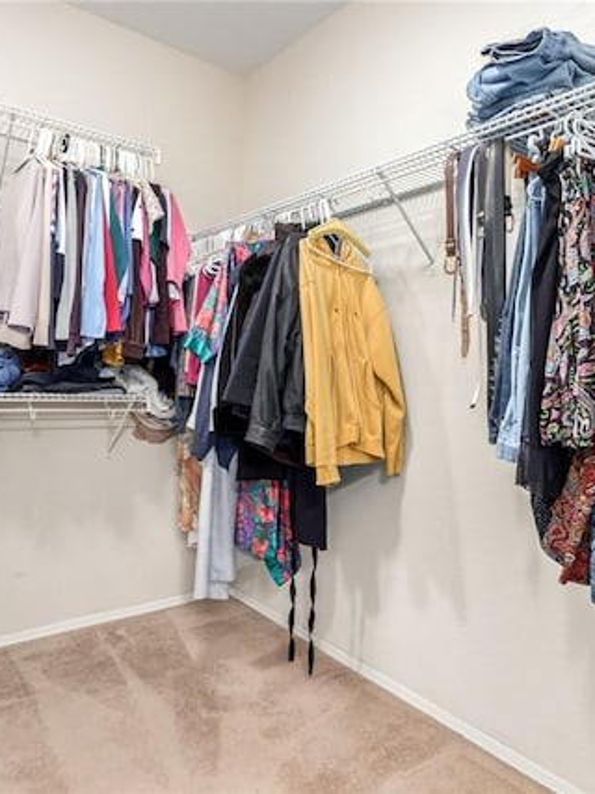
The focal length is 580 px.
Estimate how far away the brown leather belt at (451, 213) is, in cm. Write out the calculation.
Opposite edges: (450, 152), (450, 275)
Actual size ≈ 33.0 cm
Size in pixels = 275 − 152 = 123 px
Distance = focal length × actual size / size in pixels = 580 × 33.0 / 123 = 155.6 cm
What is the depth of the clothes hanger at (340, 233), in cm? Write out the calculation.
Opposite edges: (307, 231), (371, 252)
Actual size ≈ 22.6 cm
Size in pixels = √((371 − 307)² + (252 − 231)²) = 67 px
Distance = focal length × actual size / size in pixels = 580 × 22.6 / 67 = 195.6 cm
